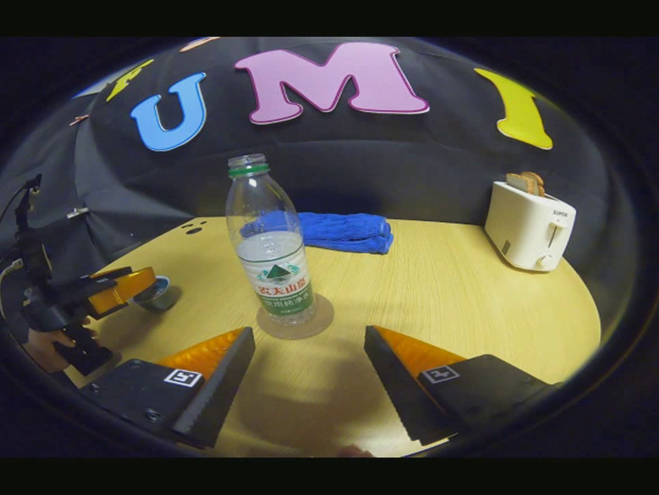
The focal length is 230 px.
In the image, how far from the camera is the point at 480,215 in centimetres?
55.7

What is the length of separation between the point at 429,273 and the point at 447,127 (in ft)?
1.32

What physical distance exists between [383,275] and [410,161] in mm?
346

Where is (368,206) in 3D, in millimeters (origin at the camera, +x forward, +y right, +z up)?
(626, 113, 132)

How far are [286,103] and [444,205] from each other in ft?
1.66

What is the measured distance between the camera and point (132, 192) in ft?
1.88

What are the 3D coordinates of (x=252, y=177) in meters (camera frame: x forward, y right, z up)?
(0.170, -0.061, 0.067)

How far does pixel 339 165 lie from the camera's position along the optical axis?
55.1 centimetres

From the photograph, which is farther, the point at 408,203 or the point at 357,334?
the point at 408,203

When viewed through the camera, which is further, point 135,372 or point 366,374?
point 366,374

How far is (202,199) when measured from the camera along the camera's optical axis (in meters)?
0.66

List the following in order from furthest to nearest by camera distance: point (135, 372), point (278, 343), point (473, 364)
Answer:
point (278, 343)
point (473, 364)
point (135, 372)

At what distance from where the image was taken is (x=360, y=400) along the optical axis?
0.17 meters

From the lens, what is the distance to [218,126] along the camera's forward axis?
486 mm

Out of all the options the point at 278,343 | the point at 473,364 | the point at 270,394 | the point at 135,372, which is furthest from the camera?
the point at 278,343

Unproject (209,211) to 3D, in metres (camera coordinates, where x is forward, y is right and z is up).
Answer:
(0.722, -0.425, 0.159)

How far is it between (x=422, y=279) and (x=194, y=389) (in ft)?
1.22

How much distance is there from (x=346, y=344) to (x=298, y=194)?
19.64 inches

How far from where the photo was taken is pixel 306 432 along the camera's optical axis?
13.7cm

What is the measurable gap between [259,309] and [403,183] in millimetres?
488

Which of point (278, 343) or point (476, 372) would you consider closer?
point (476, 372)

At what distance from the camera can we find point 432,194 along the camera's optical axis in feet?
1.83

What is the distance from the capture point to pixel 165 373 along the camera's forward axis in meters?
0.06
